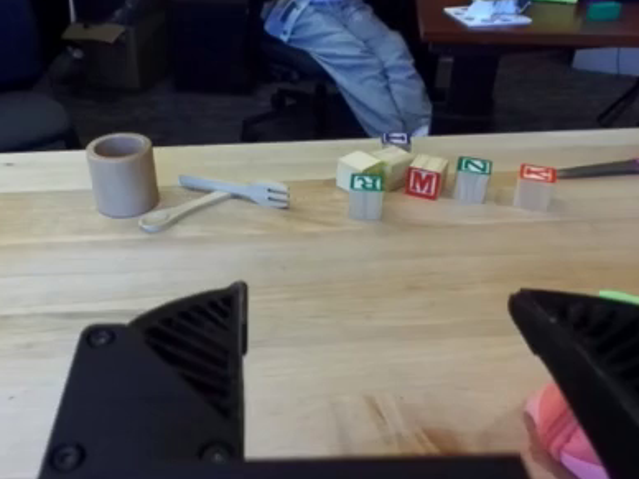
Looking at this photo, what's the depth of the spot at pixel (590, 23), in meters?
1.47 m.

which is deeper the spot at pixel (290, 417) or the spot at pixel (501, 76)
The spot at pixel (501, 76).

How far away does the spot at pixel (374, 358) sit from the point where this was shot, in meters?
0.41 m.

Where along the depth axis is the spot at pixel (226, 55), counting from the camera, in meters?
2.76 m.

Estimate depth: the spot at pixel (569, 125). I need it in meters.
2.66 m.

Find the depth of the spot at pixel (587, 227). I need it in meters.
0.55 m.

